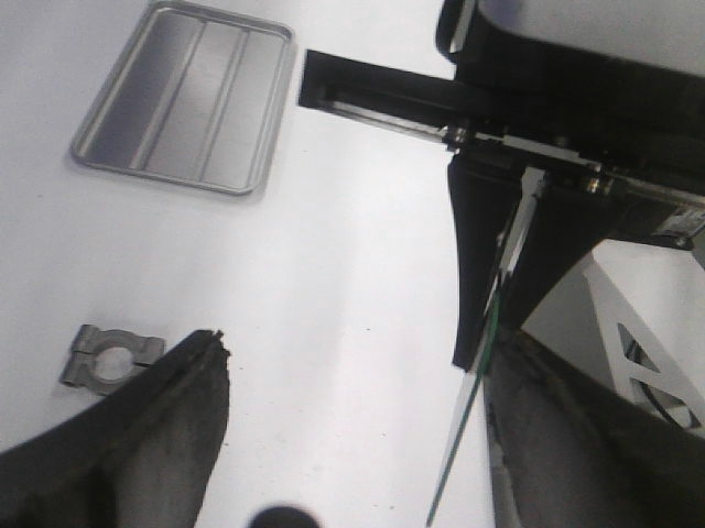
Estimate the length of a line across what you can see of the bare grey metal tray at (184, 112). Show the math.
Actual size ≈ 15.1 cm
Edges: (109, 78), (280, 117)
Apparent size = sqrt((280 - 109)^2 + (117 - 78)^2) = 175 px
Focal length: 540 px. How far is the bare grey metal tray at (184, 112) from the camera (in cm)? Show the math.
Distance from the camera = focal length * actual size / apparent size = 540 * 15.1 / 175 = 46.6 cm
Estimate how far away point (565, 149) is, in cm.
15.3
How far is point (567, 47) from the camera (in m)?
0.13
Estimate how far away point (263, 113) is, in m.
0.50
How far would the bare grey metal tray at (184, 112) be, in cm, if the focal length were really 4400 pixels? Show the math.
Distance from the camera = focal length * actual size / apparent size = 4400 * 15.1 / 175 = 379.7 cm
